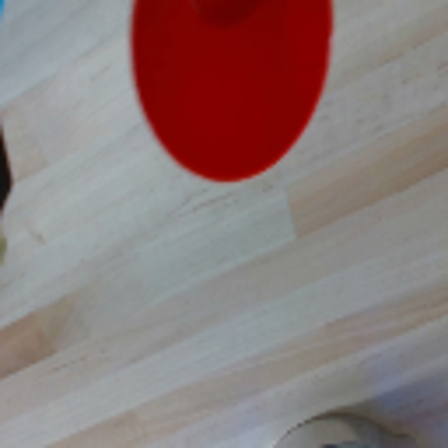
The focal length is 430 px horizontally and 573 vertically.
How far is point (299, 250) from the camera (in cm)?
30.6
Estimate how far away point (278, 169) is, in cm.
27.7
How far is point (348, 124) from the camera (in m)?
0.26
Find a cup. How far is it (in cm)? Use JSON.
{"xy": [232, 78], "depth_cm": 21.3}
